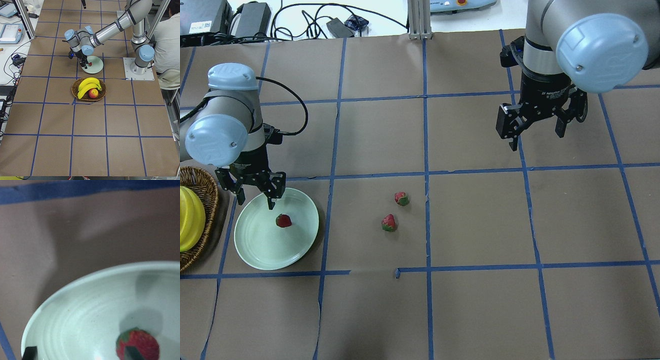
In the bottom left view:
Operator: Check whether the end effector's approach axis comes within 20 mm of the plate at (70,330). Write 1 for yes and 0 for no.
Robot: 1
Operator: Forward gap along the gripper's axis between gripper tips and the plate at (70,330) in millimetres? No need to be exact.
Robot: Looks like 41 mm.
